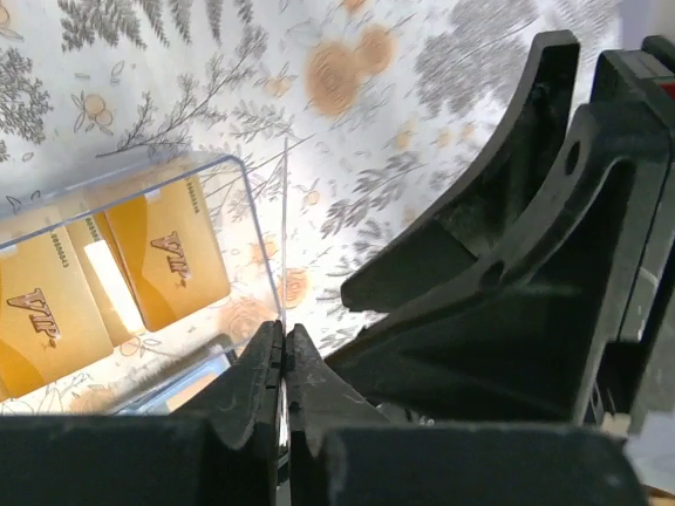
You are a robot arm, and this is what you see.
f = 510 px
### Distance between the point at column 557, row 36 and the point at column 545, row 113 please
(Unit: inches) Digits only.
0.9

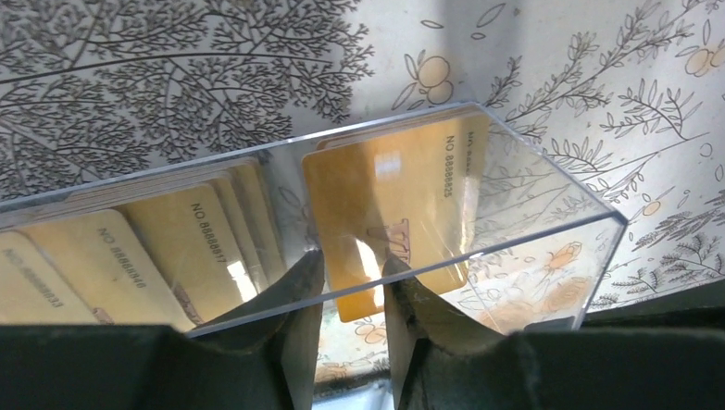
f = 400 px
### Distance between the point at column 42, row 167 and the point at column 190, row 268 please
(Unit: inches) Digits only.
1.9

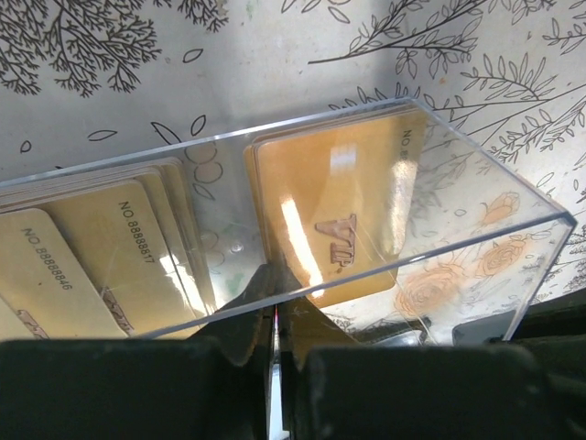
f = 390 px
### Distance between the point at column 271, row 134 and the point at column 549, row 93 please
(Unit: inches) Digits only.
4.1

